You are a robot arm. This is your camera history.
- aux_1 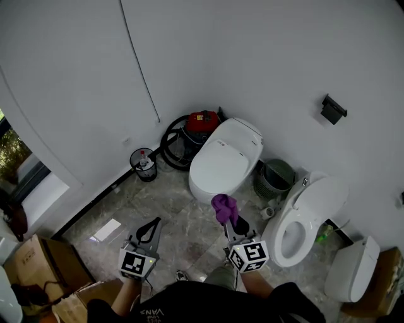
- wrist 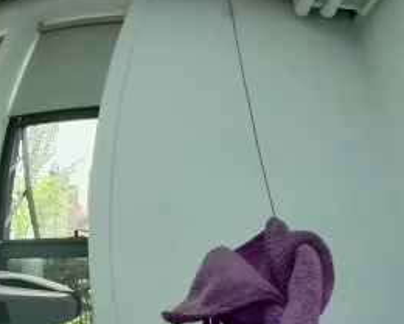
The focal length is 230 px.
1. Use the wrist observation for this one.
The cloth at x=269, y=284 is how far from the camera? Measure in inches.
3.6
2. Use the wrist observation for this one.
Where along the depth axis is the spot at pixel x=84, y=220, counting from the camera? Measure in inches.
51.7
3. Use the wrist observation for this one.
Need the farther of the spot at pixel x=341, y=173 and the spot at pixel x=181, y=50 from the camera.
spot at pixel x=181, y=50
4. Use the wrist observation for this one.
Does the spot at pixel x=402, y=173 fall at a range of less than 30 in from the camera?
no
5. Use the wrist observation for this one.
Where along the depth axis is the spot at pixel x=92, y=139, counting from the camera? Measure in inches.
57.6
